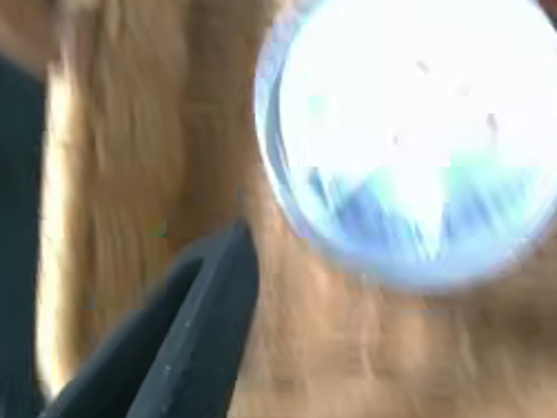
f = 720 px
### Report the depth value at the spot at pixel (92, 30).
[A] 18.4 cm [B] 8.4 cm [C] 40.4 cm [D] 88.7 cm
[A] 18.4 cm

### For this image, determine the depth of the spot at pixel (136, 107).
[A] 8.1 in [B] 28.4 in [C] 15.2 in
[A] 8.1 in

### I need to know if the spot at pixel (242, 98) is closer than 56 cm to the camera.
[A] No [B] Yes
[B] Yes

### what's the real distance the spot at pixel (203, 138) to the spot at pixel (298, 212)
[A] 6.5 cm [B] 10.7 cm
[B] 10.7 cm

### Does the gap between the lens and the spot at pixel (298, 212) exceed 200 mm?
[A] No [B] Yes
[A] No

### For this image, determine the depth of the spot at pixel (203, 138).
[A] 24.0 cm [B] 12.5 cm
[A] 24.0 cm

